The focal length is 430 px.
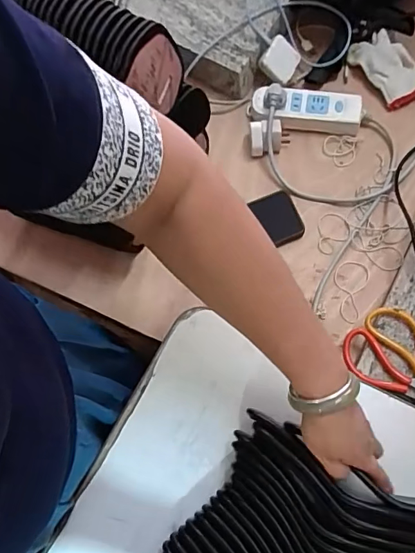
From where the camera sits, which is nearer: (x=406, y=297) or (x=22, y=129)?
(x=22, y=129)

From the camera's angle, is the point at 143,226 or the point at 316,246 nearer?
the point at 143,226

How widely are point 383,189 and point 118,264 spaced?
415mm

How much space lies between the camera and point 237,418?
0.523 m

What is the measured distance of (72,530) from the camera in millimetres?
496

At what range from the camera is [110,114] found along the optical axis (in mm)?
276

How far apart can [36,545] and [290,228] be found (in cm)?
51.8

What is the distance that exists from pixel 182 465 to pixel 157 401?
8.5 cm

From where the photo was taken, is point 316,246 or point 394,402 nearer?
point 394,402

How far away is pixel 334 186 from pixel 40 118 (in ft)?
1.753

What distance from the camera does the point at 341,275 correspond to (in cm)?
63.1

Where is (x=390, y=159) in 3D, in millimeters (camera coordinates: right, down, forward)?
(290, -174, 691)

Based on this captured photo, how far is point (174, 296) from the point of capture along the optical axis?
656 mm

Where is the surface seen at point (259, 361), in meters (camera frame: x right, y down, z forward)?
(0.069, 0.113, 0.542)

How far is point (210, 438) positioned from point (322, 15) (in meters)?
0.715

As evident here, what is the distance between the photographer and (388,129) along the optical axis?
2.334 feet

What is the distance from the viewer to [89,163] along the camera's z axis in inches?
10.61

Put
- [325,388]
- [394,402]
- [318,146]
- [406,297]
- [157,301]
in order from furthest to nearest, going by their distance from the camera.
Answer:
[318,146] → [157,301] → [406,297] → [394,402] → [325,388]

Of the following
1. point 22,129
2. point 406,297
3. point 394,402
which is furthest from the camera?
point 406,297

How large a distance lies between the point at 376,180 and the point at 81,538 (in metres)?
0.644

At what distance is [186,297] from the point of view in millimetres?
655

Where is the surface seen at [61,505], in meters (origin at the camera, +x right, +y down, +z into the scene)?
(-0.150, 0.241, 0.441)

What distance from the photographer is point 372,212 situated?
66.1 cm
